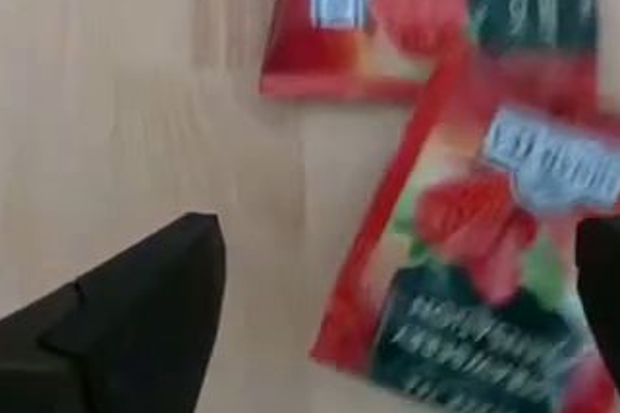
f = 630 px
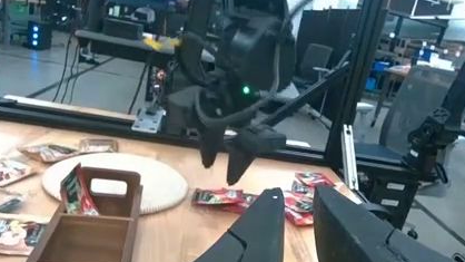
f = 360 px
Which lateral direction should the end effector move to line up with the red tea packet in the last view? left
